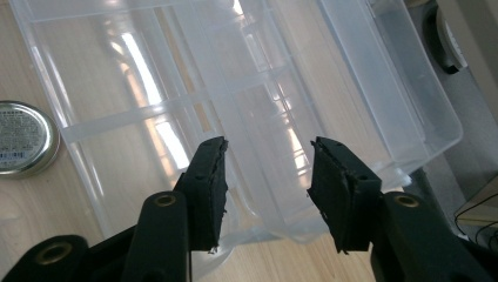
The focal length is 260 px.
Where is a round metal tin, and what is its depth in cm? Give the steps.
Position in the image: (29, 138)
Edge pixels: (29, 106), (29, 175)
Apparent size = 175 - 106 = 69 px
Actual size: about 6.2 cm
Distance = focal length * actual size / apparent size = 260 * 6.2 / 69 = 23.4 cm
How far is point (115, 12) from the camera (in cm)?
30.1
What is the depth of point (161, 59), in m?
0.310
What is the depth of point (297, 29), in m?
0.396
